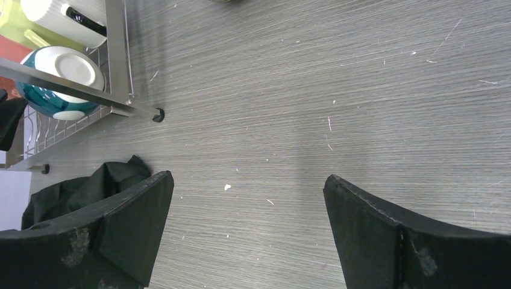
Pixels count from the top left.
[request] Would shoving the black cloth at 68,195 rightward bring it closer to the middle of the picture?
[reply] yes
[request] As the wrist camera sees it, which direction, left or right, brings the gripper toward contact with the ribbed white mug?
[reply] left
